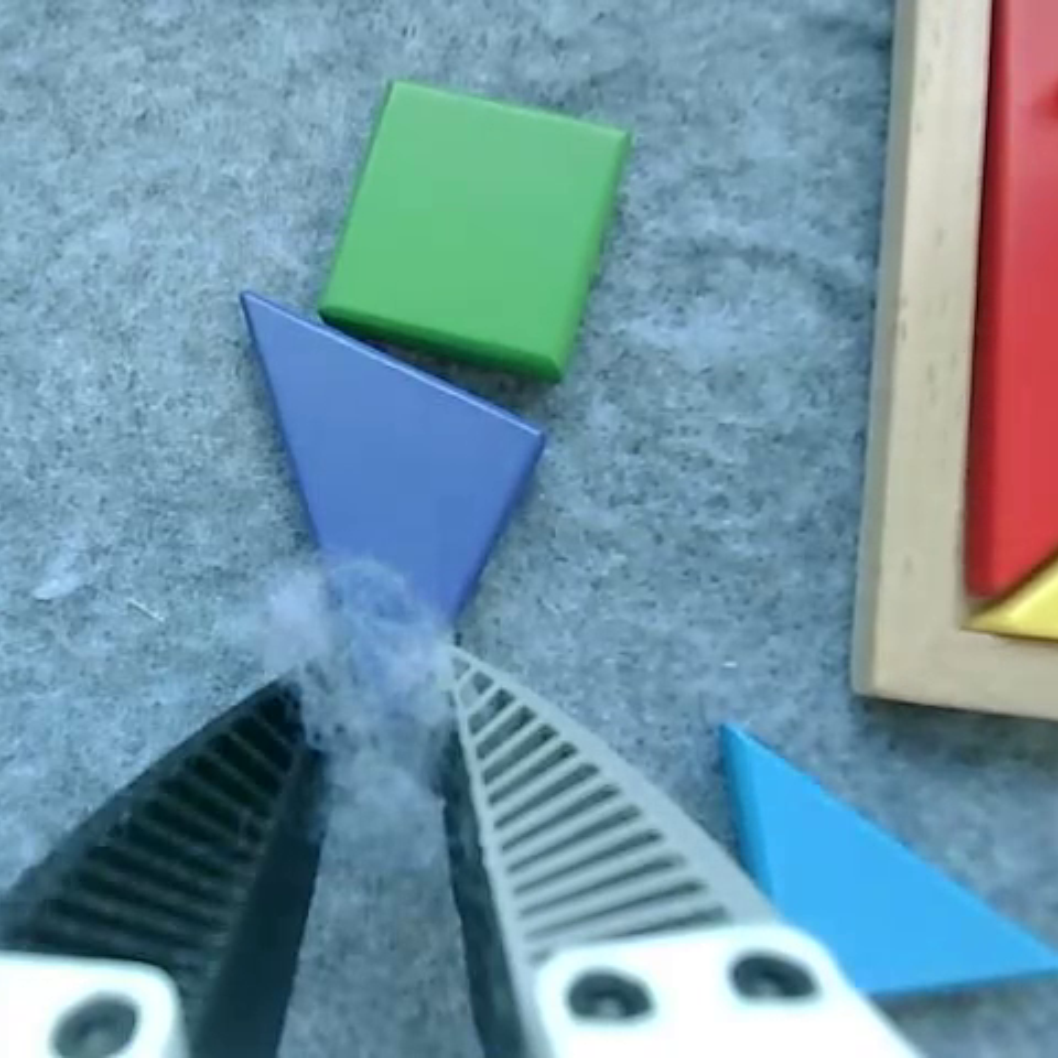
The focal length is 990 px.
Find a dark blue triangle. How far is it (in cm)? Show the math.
Pixel: (393, 452)
Edge pixels: (312, 535), (398, 361)
Size in pixels = √((398 − 312)² + (535 − 361)²) = 194 px
Actual size ≈ 2.6 cm
Depth = focal length × actual size / size in pixels = 990 × 2.6 / 194 = 13.3 cm
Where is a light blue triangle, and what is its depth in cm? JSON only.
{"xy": [860, 884], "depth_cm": 11.7}
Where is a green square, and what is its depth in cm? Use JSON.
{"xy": [474, 221], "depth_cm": 13.3}
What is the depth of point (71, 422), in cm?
14.5
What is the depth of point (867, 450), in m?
0.133
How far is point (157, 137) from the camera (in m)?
0.150
